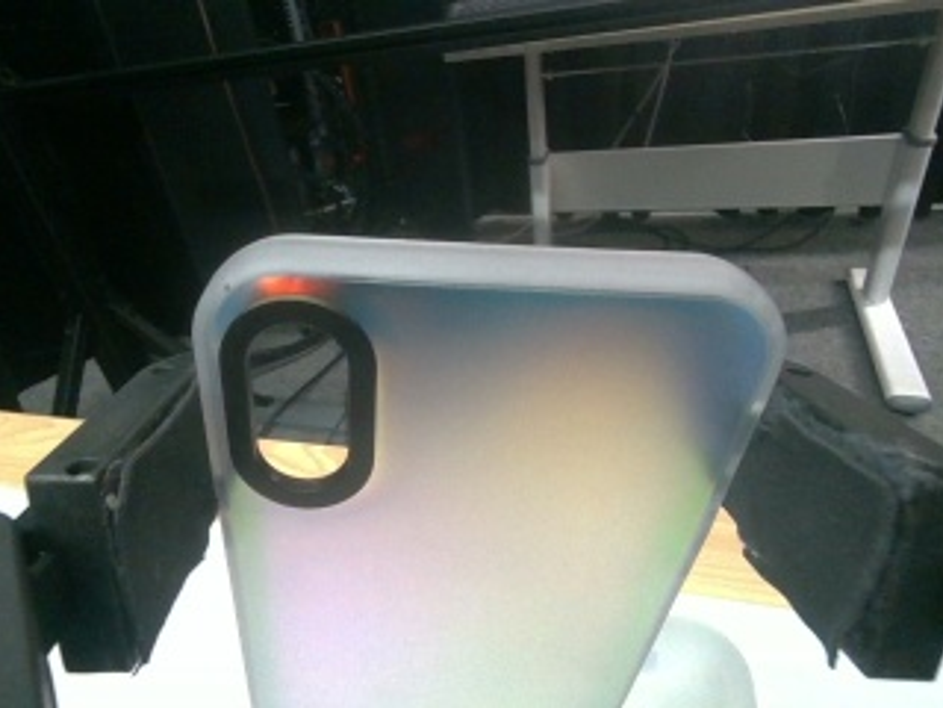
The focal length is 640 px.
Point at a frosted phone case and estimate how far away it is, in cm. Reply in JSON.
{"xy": [467, 585], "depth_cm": 9.0}
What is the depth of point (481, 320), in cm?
7.0
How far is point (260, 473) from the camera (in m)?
0.081
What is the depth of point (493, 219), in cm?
214.5
